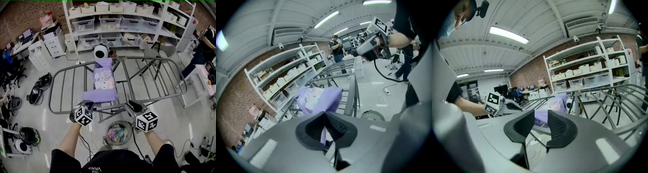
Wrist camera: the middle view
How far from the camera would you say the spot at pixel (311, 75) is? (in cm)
194.5cm.
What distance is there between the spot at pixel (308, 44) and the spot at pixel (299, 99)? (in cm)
360.8cm.
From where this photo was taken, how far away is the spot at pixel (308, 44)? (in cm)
256.5cm.
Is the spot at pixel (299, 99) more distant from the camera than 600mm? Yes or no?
No.
